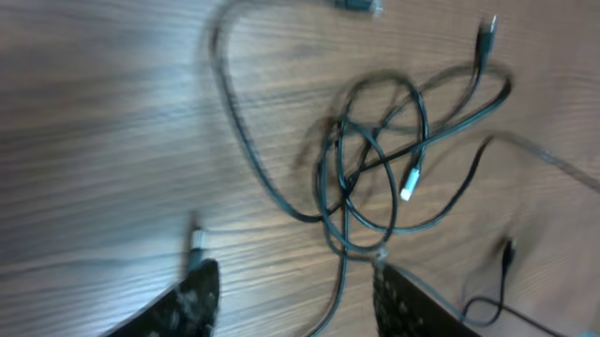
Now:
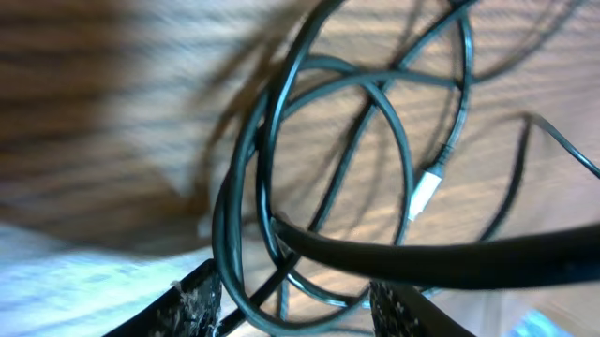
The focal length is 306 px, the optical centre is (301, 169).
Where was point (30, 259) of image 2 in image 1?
[266, 197]
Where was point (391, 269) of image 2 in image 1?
on the gripper
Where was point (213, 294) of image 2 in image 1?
on the gripper
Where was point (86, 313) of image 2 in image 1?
[277, 226]
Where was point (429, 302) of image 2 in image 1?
on the gripper
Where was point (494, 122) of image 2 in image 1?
[463, 146]
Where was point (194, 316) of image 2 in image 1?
on the gripper
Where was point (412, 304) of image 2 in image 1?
on the gripper
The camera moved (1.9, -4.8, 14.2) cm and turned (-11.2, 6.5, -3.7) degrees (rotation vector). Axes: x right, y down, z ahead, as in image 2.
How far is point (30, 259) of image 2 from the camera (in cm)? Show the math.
In image 1: (266, 197)
Lens distortion: small
Corrected for the turn = (266, 197) rotated by (11.2, -6.5, 3.7) degrees = (230, 133)
Shift in x = 230 - 30 = 200 px
Pixels from centre = 230 - 301 = -71 px
Depth = (focal length * move right - pixels from centre * move ahead) / shift = (306 * 1.9 - (-71) * 14.2) / 200 = (581.4 - (-1008.2)) / 200 = 1589.6 / 200 = 7.9 cm
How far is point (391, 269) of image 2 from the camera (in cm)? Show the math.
In image 1: it moves with the camera, so can't triangulate
Depth: about 4.9 cm
